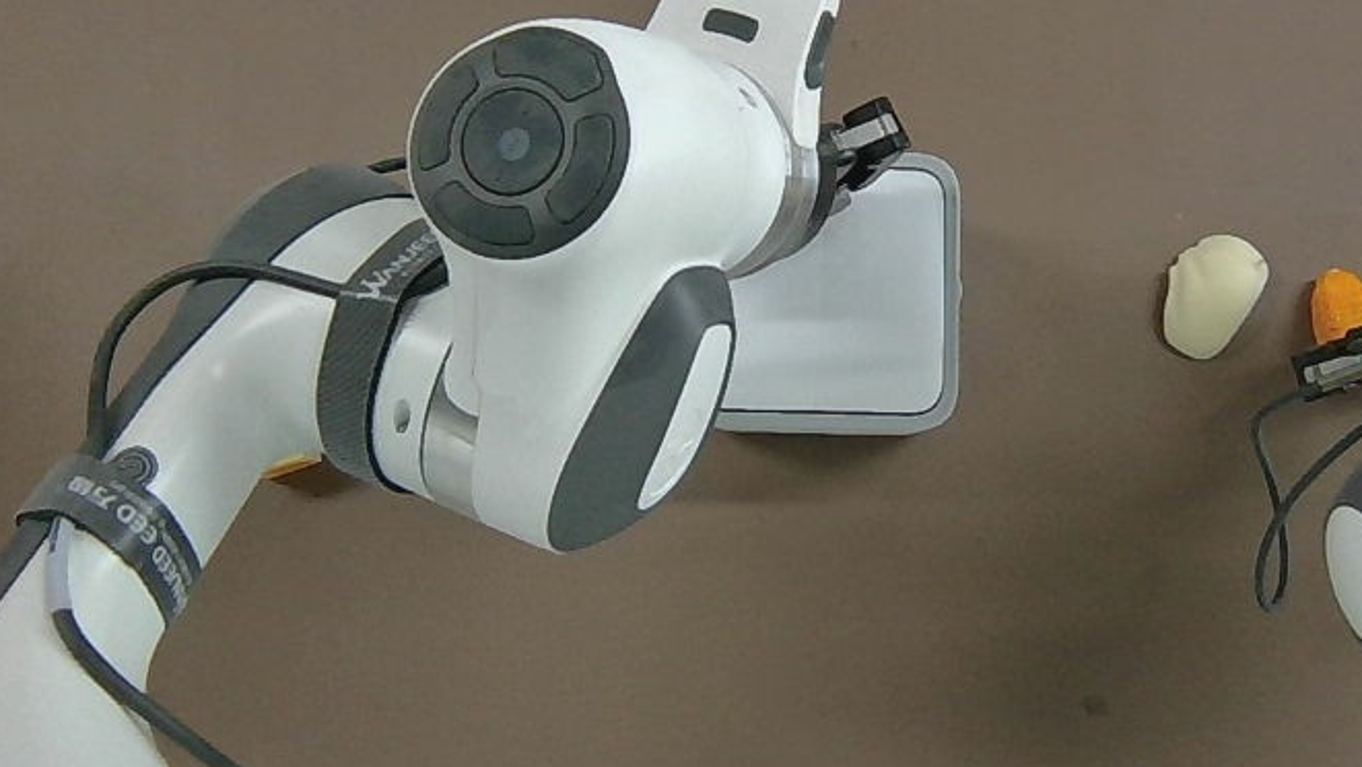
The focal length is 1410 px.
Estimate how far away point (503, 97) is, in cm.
42.2
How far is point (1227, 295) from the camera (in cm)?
84.9
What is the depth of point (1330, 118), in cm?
89.8
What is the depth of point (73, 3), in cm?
89.8
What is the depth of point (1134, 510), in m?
0.86
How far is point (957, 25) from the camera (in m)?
0.90
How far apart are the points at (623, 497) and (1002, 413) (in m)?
0.44
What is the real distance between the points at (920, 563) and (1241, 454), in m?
0.21
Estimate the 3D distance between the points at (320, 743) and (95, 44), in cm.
45.9
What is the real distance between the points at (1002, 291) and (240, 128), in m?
0.49
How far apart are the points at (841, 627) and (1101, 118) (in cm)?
35.7
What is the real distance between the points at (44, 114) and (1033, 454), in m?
0.66
